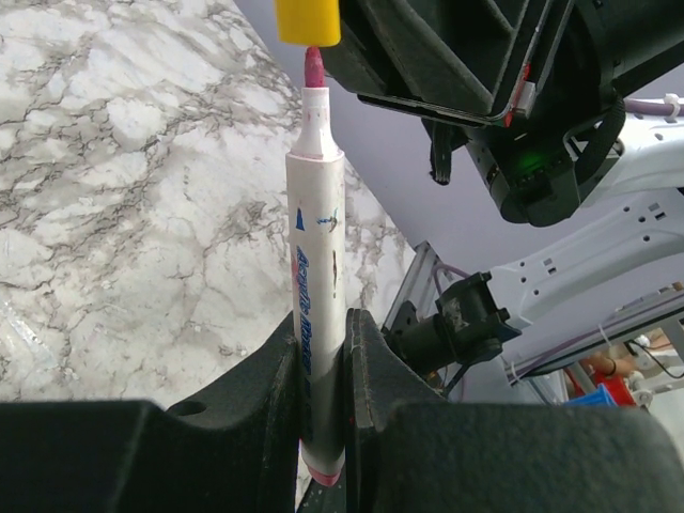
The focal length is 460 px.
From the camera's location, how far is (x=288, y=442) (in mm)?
88

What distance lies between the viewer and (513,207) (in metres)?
0.28

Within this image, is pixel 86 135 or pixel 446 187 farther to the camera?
pixel 446 187

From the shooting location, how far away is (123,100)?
1.387 ft

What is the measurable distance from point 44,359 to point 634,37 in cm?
34.3

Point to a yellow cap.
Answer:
(308,18)

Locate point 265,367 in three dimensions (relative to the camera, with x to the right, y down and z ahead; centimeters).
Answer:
(-1.6, 2.3, 9.4)

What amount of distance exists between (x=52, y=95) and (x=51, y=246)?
14.0cm

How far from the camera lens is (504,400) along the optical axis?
2.558 feet

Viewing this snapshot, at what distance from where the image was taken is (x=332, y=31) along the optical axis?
85mm

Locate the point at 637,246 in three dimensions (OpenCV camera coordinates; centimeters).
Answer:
(27.5, -0.9, 42.3)

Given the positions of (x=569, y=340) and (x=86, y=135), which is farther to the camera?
(x=569, y=340)

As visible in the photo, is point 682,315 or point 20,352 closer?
point 20,352

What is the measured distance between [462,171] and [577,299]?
297mm

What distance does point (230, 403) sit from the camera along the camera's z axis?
2.94 inches

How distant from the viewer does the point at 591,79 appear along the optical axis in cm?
22.7

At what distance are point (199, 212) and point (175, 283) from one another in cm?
8.8

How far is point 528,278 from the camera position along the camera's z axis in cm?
48.0

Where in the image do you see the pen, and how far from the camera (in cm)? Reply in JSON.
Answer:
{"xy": [315, 235], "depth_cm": 9.7}
